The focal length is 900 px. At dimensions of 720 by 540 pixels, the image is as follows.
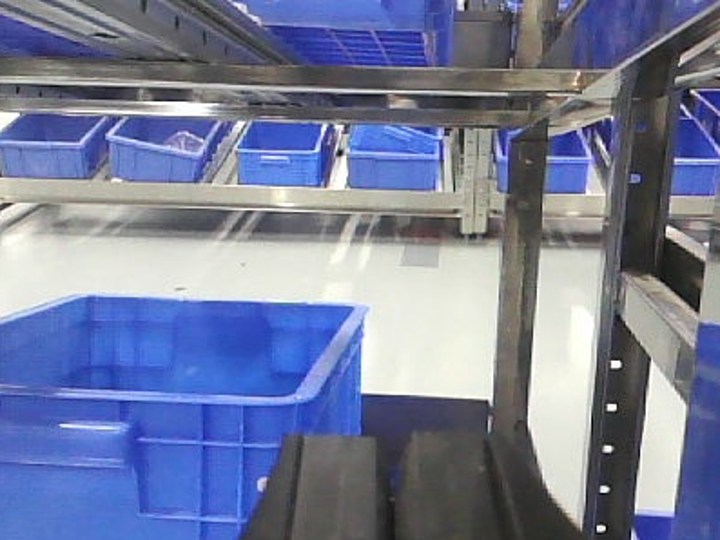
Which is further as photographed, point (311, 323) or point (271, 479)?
point (311, 323)

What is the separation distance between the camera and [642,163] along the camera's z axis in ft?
2.69

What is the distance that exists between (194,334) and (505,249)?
0.35 metres

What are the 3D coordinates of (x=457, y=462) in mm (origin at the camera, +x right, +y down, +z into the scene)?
(12, 23, 108)

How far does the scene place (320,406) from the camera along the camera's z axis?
0.61 metres

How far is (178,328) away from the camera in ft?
3.20

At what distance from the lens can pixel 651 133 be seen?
80.3 centimetres

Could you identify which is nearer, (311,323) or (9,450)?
(9,450)

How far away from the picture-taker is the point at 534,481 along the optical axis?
0.340 feet

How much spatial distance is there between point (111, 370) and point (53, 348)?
0.09m

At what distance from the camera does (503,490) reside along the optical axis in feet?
0.33

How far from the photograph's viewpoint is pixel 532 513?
0.10 meters

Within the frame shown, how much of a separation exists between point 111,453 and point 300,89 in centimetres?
28.0

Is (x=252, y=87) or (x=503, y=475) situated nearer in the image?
(x=503, y=475)

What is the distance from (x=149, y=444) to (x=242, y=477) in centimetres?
6.3

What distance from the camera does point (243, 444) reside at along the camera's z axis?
575mm

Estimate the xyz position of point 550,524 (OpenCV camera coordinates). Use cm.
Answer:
(2.0, 2.7, 9.3)

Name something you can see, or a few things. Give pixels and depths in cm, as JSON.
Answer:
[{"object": "blue crate", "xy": [87, 437], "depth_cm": 58.1}]
